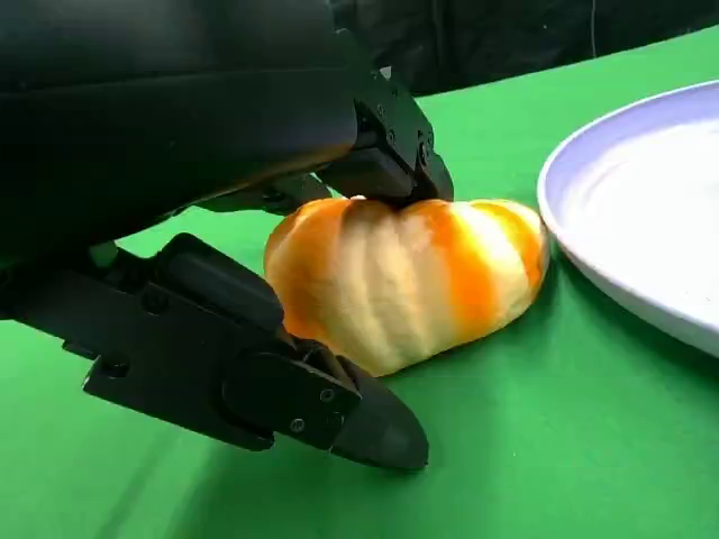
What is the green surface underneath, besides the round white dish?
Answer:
The orange and cream bread-like item.
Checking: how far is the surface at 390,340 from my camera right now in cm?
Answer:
13.3
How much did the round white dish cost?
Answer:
I can't tell from the photo.
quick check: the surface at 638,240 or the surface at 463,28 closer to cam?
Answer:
surface at 638,240
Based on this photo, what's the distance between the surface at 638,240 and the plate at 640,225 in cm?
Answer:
1.1
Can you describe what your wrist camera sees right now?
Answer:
My black gripper fingers are around an orange and cream item that looks like a bread roll, on a bright green surface. Part of a round white plate or shallow dish is visible on the right. The background at the top is dark.
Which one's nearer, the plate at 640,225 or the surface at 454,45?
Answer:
plate at 640,225
